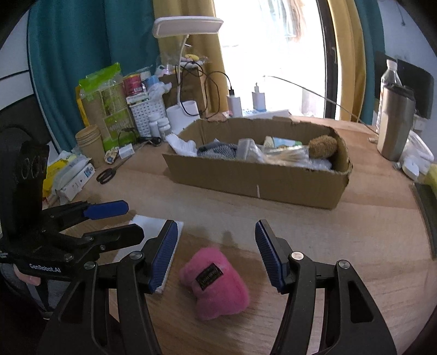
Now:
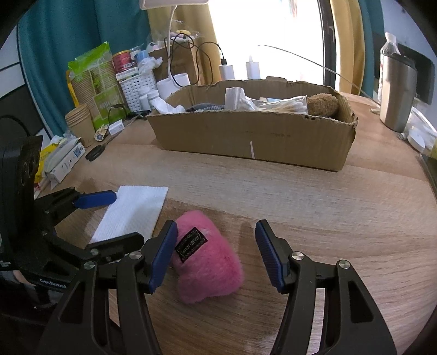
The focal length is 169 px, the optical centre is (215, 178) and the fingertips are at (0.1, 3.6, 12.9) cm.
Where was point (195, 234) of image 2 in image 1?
[213, 268]
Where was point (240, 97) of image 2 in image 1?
[250, 146]
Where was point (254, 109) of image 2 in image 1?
[262, 159]
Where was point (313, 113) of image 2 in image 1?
[313, 157]
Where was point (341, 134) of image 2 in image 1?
[336, 182]
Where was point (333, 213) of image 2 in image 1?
[325, 247]
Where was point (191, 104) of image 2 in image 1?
[201, 140]
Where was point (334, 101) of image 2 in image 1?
[333, 144]
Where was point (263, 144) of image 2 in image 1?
[268, 187]
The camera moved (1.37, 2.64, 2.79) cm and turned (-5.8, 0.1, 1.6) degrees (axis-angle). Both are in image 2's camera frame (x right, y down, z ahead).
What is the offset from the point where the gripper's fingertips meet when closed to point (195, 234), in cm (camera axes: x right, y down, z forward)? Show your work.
In image 1: (213, 268)
Lens distortion: noticeable, but triangulation still works here
Corrected for the turn = (213, 268) rotated by (5.8, -0.1, -1.6) degrees = (215, 247)
Shift in x = 215 - 195 = 20 px
Pixels from centre = 215 - 215 = 0 px
Depth = (focal length * move right - pixels from centre * move ahead) / shift = (169 * 1.37 - 0 * 2.79) / 20 = (231.53 - 0) / 20 = 231.53 / 20 = 11.6 cm
Right of the camera: about -1.5 cm
Down from the camera: about 4.0 cm
Offset = (right, down, depth) - fingertips = (-1.5, 4.0, 11.6) - (0.1, 3.6, 12.9) = (-1.6, 0.4, -1.3) cm
Between the fingers? yes
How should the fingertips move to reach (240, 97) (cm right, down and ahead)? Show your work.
In image 1: (250, 146)
Lens distortion: too large to triangulate
Estimated depth: about 15.1 cm
Right of the camera: about 2.4 cm
Down from the camera: about -8.0 cm
Offset = (right, down, depth) - fingertips = (2.4, -8.0, 15.1) - (0.1, 3.6, 12.9) = (2.3, -11.6, 2.2) cm
Between the fingers? no
